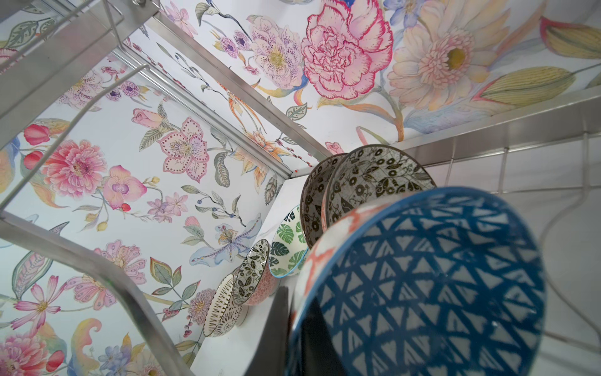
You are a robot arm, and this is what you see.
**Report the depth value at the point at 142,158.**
57.4 cm

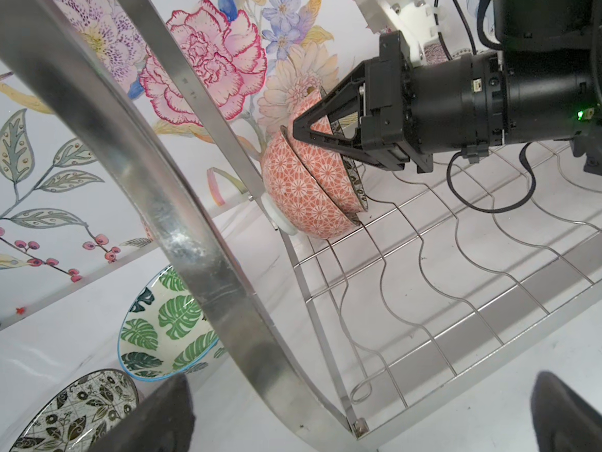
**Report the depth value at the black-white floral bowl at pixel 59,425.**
34.7 cm

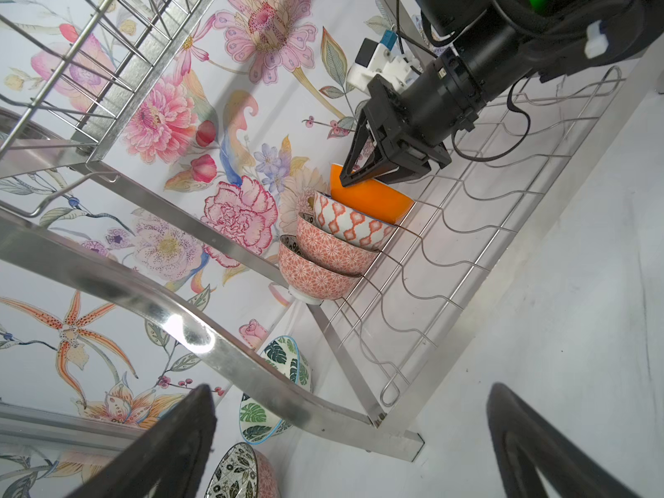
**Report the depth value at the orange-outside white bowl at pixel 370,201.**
30.3 cm

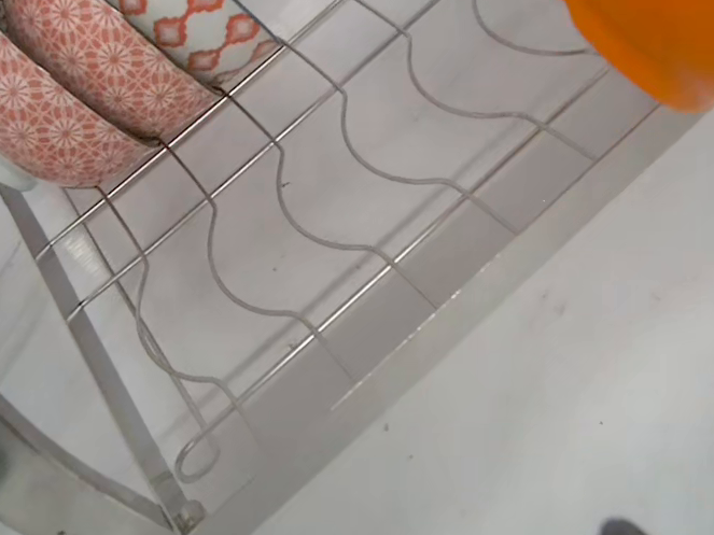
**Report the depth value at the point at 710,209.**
30.2 cm

